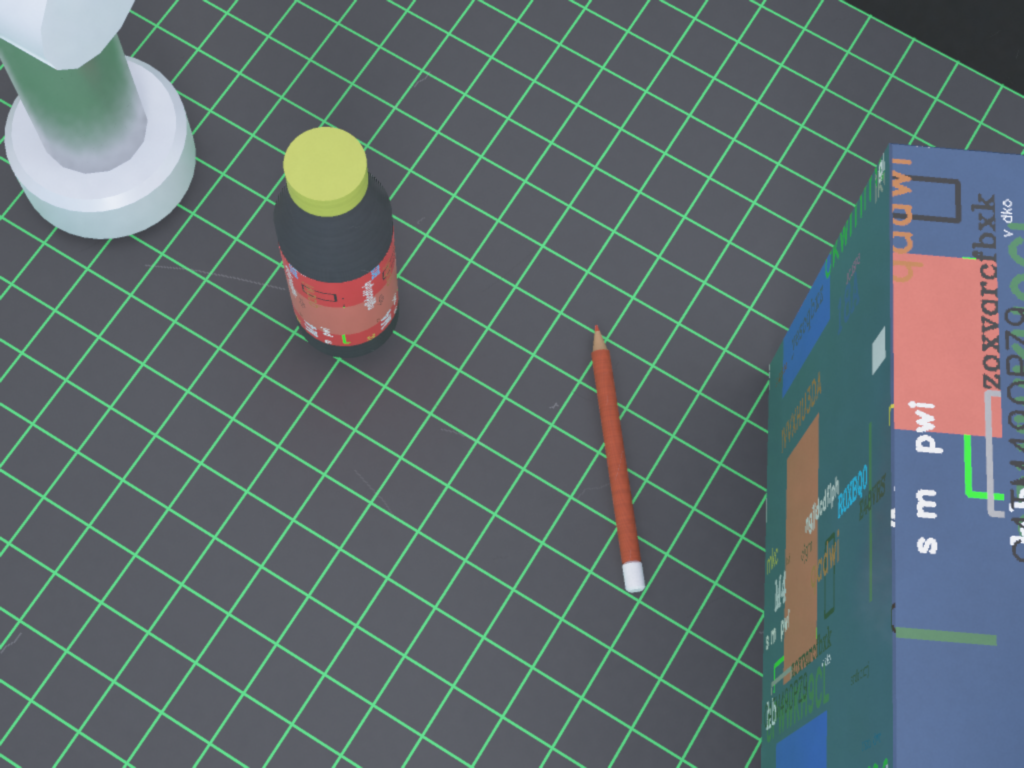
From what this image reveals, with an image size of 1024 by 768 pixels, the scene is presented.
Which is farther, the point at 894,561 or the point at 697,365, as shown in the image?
the point at 697,365

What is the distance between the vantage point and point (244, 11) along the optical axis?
76.1 centimetres

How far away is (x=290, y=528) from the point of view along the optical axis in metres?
0.676

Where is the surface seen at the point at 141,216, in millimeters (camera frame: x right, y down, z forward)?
(-163, -74, 704)

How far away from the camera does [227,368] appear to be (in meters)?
0.699

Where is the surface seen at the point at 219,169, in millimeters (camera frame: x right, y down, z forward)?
(-134, -98, 732)

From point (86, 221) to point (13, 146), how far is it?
0.044m

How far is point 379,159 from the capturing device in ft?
2.417

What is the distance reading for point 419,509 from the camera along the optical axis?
2.234 feet

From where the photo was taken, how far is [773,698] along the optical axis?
0.634 metres

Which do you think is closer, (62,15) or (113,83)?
(62,15)

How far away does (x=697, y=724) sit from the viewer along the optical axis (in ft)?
2.147

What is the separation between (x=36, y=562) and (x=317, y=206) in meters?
0.207

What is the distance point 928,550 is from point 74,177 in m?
0.404

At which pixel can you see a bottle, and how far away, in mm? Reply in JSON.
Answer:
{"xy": [337, 245], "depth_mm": 603}

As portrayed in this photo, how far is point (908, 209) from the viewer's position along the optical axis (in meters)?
0.508

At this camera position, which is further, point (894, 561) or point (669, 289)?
point (669, 289)

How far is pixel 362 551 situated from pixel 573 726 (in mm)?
114
